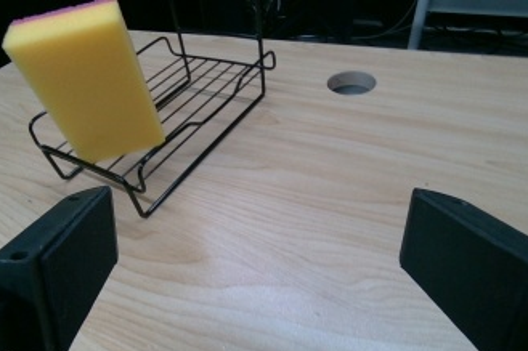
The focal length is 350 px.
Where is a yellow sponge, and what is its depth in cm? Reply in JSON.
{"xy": [69, 48], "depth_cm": 20.8}
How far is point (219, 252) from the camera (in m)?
0.246
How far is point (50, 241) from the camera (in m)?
0.068
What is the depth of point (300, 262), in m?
0.230
